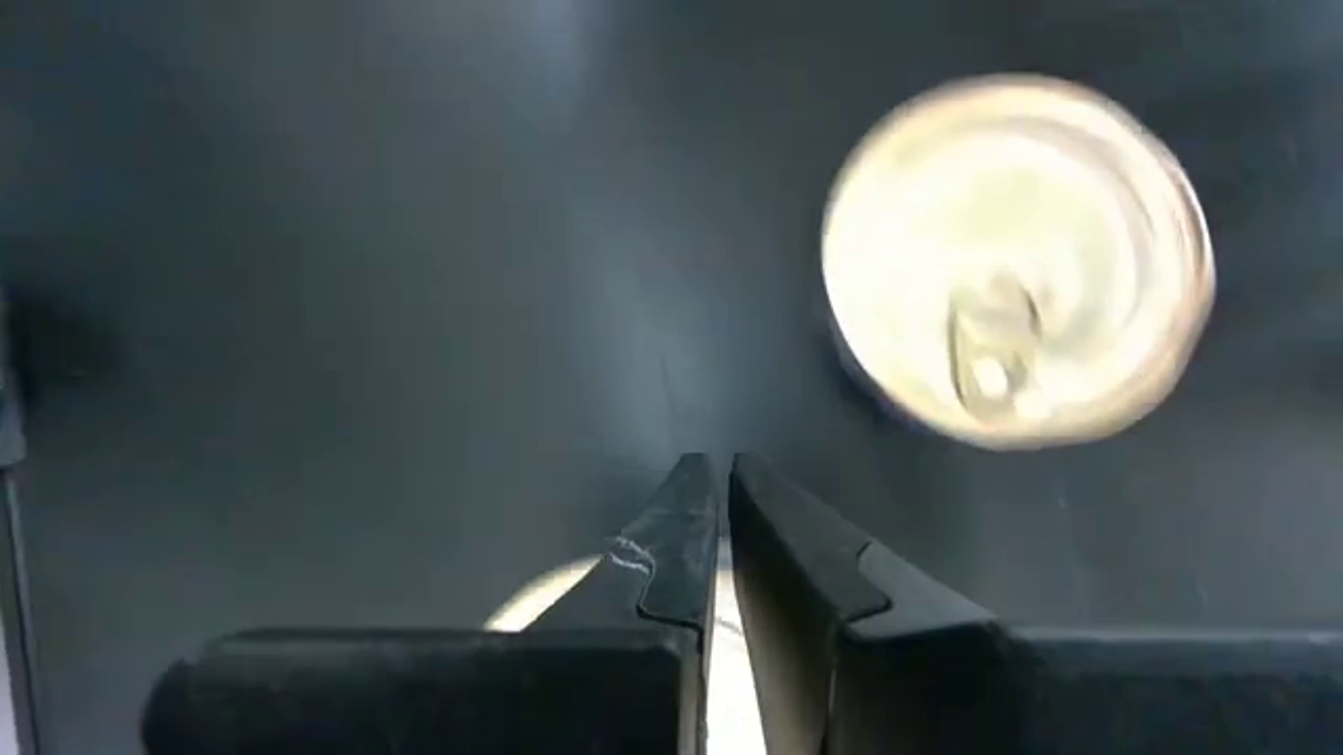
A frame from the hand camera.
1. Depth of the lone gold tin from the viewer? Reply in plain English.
About 16.6 cm from the camera.
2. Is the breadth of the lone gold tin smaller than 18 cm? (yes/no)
yes
